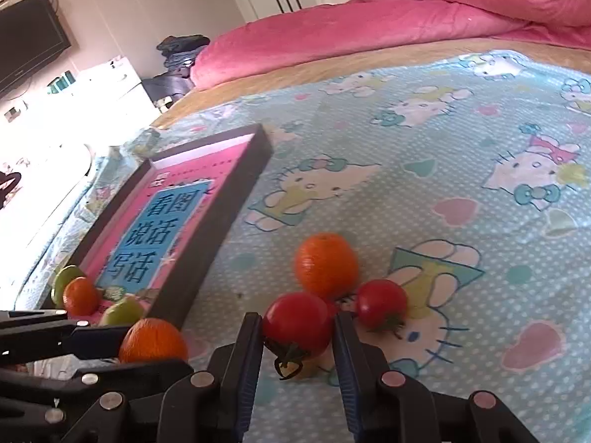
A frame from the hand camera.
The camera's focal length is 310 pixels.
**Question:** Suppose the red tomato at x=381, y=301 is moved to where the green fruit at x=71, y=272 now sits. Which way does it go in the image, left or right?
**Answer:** Left.

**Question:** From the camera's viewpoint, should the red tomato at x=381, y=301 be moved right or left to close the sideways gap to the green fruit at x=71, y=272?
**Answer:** Left.

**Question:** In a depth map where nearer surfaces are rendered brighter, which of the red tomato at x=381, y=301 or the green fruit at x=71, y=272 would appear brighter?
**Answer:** The red tomato.

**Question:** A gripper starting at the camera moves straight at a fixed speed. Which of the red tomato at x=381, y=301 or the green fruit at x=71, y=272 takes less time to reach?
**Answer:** The red tomato.

